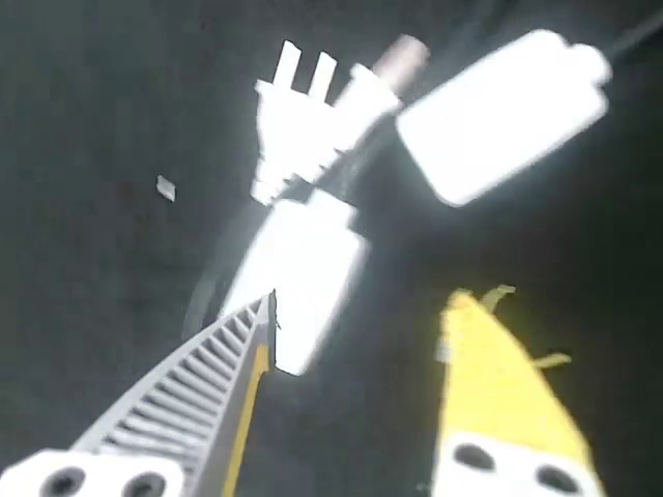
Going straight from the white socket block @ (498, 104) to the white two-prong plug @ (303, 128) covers 6.4 centimetres.
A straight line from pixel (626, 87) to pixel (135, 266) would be 18.3 centimetres long.
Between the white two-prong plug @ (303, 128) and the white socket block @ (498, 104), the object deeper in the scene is the white two-prong plug.
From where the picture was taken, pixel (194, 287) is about 18.4 centimetres away.
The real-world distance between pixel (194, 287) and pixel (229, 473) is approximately 10.5 centimetres.
